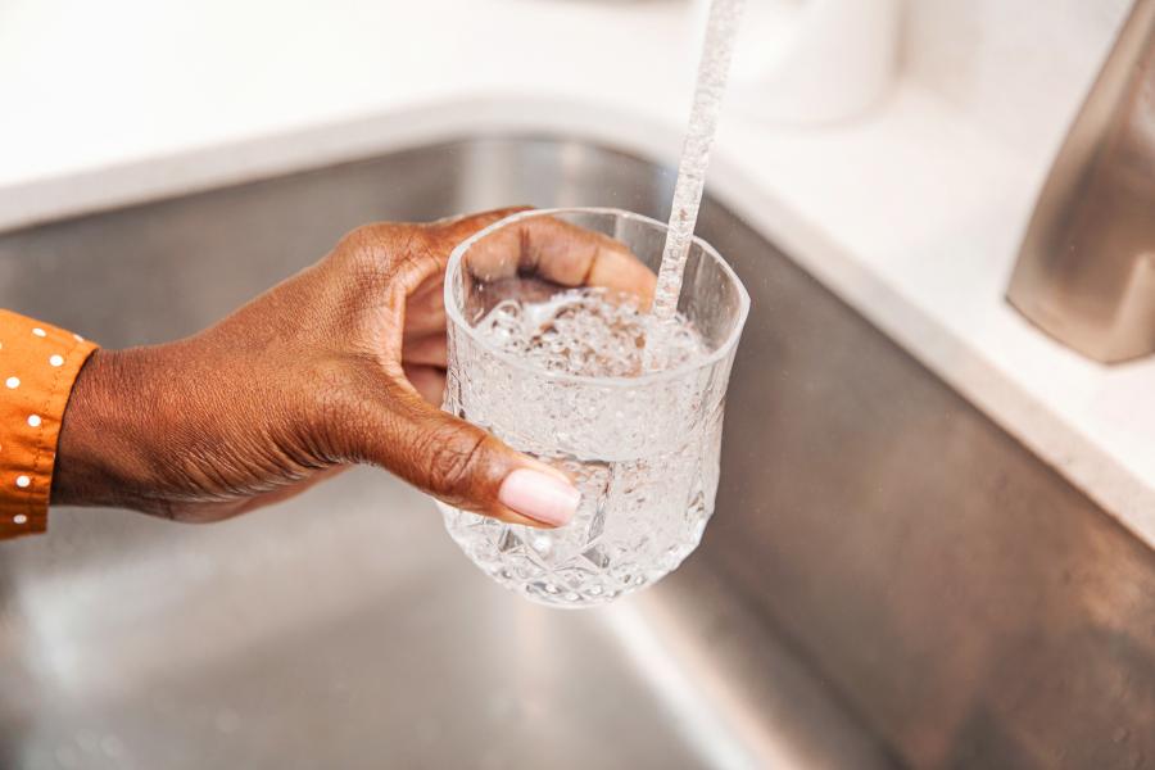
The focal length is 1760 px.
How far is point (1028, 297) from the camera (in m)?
0.590
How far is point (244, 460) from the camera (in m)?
0.526
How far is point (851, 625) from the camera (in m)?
0.624
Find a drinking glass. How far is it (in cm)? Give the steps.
Position in the image: (585, 412)
Edges: (570, 208), (612, 597)
Size in the image = √((612 - 570)² + (597 - 208)²) = 391 px
Actual size ≈ 10.4 cm
Depth = focal length × actual size / size in the image = 1760 × 10.4 / 391 = 46.8 cm
